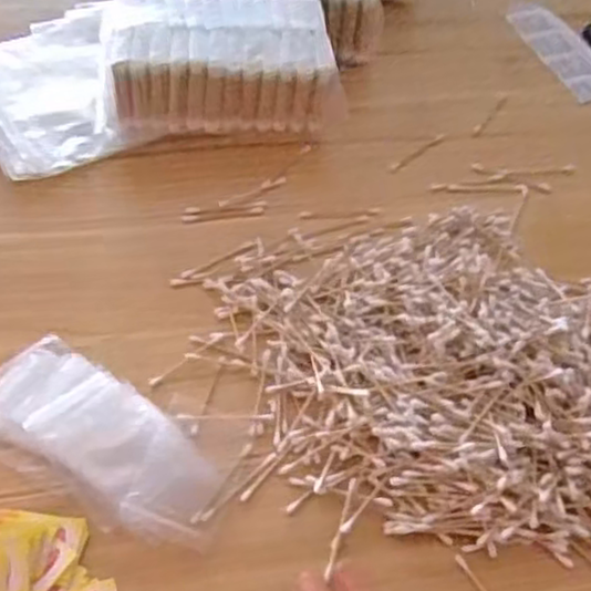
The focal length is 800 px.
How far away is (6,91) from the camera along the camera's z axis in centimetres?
72.9

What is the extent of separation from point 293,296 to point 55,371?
0.601ft

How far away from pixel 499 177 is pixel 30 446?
454 millimetres

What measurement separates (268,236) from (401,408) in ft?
0.64

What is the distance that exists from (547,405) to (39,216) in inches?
16.71

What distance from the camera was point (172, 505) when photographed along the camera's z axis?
500 mm

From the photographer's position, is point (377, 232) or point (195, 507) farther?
point (377, 232)

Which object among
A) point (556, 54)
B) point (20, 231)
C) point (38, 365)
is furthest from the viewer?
point (556, 54)

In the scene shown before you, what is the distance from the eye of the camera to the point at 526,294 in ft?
2.02

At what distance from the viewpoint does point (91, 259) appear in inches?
25.49

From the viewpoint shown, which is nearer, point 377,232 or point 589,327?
point 589,327

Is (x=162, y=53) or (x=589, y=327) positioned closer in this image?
(x=589, y=327)

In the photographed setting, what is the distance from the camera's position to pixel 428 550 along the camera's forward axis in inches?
19.75

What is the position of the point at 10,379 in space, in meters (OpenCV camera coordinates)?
(-0.201, 0.059, 0.551)

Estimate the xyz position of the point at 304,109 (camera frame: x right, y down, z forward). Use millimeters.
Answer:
(8, -161, 710)

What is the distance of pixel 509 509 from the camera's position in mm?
498

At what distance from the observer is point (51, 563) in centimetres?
47.6

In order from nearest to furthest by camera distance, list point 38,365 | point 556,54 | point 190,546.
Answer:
1. point 190,546
2. point 38,365
3. point 556,54

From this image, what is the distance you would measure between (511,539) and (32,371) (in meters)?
0.34

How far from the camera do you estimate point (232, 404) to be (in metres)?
0.56

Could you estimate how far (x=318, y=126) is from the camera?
2.383ft

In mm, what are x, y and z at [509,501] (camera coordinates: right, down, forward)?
(134, 129, 497)

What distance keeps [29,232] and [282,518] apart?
0.32m
